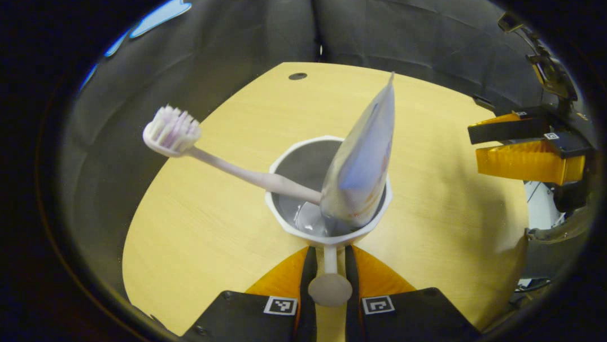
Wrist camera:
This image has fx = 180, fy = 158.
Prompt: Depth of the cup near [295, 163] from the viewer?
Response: 15.3 cm or so.

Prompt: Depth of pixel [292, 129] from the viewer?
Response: 38.5 cm or so.

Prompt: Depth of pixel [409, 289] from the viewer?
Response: 6.5 cm or so.

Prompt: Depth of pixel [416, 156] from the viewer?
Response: 28.5 cm or so.

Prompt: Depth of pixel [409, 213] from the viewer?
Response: 22.7 cm or so.

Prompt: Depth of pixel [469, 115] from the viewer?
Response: 33.1 cm or so.

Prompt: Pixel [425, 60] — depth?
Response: Approximately 53.3 cm.

